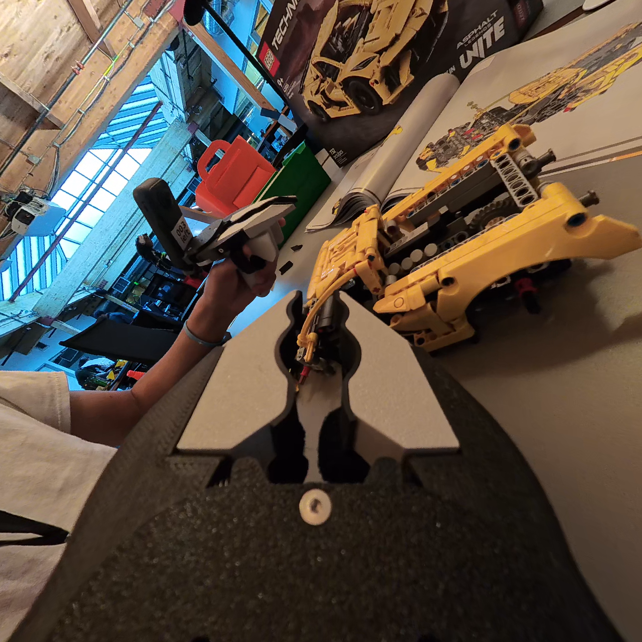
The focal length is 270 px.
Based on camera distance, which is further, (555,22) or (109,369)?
(109,369)

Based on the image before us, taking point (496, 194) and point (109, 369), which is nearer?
point (496, 194)

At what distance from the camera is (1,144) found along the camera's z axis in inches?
137.33

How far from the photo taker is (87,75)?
3783mm

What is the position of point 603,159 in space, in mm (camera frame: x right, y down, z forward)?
(162, -93, 154)

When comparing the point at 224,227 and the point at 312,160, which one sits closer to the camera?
the point at 224,227

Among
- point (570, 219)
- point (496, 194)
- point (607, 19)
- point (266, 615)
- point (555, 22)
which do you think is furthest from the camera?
point (555, 22)

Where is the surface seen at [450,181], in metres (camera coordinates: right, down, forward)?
(0.084, -0.091, 0.175)

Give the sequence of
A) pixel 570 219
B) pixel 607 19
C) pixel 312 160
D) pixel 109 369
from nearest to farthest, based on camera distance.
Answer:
pixel 570 219, pixel 607 19, pixel 312 160, pixel 109 369

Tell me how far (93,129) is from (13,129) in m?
0.883

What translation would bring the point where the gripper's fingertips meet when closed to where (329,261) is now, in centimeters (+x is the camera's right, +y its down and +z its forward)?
(0.7, -2.8, 4.6)

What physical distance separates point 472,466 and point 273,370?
0.057m

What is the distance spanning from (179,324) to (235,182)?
2.892 m

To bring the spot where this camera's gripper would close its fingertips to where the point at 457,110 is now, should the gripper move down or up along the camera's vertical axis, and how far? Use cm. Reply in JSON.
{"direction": "up", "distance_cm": 20.9}

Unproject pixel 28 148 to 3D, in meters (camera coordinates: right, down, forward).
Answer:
(-4.065, -2.404, 3.749)

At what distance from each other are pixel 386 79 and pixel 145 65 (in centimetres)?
577.5

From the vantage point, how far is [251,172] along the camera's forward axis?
109.1 cm

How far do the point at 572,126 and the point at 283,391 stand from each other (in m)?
0.259

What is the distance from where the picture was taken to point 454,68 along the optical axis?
36.3 cm

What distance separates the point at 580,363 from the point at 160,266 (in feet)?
13.262

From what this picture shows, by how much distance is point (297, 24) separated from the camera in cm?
43.1

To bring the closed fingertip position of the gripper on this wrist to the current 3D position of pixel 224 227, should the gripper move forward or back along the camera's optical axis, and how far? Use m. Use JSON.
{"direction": "forward", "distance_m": 0.208}

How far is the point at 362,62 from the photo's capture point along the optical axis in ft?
1.381

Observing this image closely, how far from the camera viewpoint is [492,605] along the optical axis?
0.128 ft

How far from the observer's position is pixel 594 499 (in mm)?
89

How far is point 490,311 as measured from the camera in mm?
153

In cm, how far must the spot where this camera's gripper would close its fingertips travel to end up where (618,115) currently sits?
20.9
